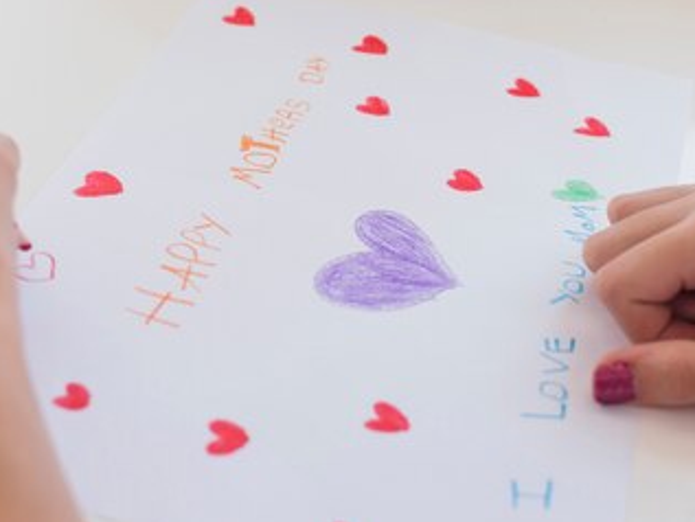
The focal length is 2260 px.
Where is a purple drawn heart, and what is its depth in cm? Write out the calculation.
Location: (386, 266)
Opposite edges: (314, 279), (439, 257)
Apparent size = sqrt((439 - 314)**2 + (279 - 257)**2) = 127 px
Real size ~ 5.0 cm
Distance = focal length * real size / apparent size = 2260 * 5.0 / 127 = 89.0 cm
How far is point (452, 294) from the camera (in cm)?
88.6
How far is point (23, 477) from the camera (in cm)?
74.9
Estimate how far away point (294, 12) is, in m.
1.043
